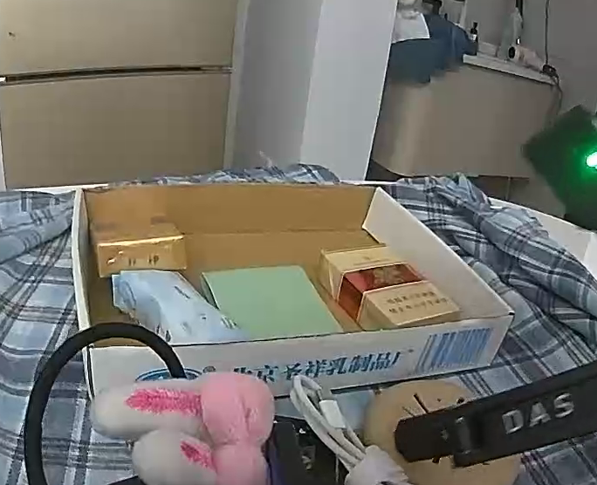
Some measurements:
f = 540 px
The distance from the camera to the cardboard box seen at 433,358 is 28.7 centimeters.
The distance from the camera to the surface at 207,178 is 50.8 centimeters.
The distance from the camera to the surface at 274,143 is 159.1 centimeters.
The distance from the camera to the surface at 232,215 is 40.5 centimeters.
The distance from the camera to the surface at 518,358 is 32.9 centimeters.
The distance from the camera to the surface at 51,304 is 30.0 centimeters.
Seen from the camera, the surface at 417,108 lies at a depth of 154.2 centimeters.
